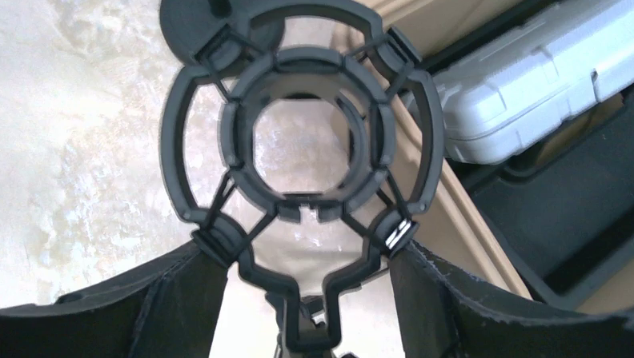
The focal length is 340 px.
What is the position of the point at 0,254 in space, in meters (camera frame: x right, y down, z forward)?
(-0.255, 0.061, 0.284)

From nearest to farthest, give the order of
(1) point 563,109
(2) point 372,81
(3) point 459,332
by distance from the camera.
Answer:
(3) point 459,332 < (2) point 372,81 < (1) point 563,109

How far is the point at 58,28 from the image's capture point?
0.302 m

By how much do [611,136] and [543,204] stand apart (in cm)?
9.3

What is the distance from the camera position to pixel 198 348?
105 mm

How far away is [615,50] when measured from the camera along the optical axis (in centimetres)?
18.5

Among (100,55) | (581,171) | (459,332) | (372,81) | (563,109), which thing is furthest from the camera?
(100,55)

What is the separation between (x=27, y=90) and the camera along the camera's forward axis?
0.970ft

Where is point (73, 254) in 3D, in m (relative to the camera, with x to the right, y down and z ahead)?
(-0.202, 0.063, 0.290)

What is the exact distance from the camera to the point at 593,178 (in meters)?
0.268

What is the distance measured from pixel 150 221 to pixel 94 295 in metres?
0.241

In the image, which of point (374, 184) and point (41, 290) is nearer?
point (374, 184)

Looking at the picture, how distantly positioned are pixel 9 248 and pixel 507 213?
40.3 cm

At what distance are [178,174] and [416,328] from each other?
8.6cm

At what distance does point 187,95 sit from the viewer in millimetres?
113

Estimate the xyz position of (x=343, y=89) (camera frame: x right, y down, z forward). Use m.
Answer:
(0.009, -0.031, 0.117)

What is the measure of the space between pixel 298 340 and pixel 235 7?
286mm

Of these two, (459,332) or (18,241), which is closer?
(459,332)

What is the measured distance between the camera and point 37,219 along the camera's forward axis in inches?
11.38

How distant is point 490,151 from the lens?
19.0 cm

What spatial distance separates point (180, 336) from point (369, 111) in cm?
8.6

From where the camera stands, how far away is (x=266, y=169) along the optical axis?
1.022 feet

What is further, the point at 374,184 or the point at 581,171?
the point at 581,171
